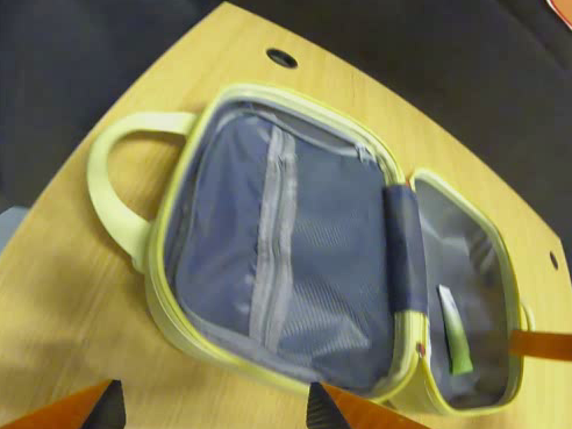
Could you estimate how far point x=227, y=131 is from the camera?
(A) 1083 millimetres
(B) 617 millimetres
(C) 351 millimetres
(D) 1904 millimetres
(C)

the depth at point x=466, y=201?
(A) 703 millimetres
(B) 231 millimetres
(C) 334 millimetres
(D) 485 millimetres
(D)

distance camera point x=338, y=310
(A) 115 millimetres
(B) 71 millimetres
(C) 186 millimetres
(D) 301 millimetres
(D)

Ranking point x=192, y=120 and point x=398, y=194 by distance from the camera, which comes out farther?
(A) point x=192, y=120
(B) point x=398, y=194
(B)

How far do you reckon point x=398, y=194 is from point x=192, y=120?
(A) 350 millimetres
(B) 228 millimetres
(B)

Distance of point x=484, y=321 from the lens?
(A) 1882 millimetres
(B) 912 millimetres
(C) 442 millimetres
(C)

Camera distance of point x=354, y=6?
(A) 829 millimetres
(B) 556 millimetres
(B)

